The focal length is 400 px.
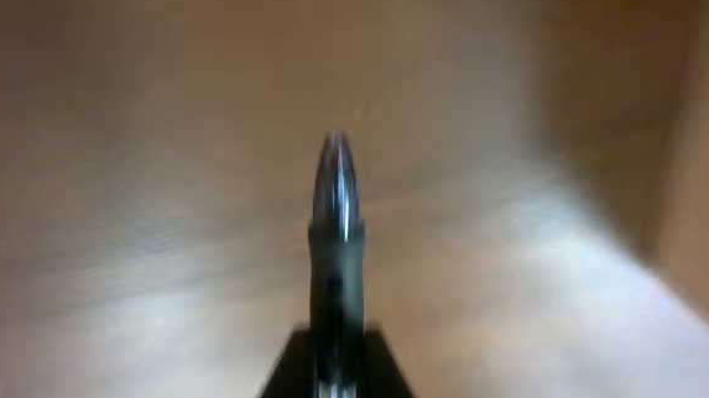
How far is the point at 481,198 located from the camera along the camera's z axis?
17.7 centimetres

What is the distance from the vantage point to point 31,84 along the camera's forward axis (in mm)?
137

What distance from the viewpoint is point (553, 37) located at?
0.15 metres

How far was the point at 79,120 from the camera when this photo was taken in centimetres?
14.5

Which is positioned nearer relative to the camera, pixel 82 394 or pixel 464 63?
pixel 464 63

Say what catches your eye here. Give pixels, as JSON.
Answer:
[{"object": "pen", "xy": [335, 229]}]

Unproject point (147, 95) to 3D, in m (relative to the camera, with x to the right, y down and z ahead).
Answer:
(-0.075, -0.037, 0.143)

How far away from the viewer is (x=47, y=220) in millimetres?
163

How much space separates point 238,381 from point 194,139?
14.1 cm

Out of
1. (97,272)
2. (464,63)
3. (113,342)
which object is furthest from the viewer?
(113,342)

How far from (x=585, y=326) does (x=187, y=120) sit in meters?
0.23

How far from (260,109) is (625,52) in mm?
138

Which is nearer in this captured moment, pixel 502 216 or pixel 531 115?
pixel 531 115

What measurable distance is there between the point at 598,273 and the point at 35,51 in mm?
258

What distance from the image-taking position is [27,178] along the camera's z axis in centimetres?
15.3

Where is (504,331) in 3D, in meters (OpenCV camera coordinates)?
(0.081, 0.072, 0.219)

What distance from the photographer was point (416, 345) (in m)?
0.22

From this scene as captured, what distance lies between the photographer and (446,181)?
171 mm
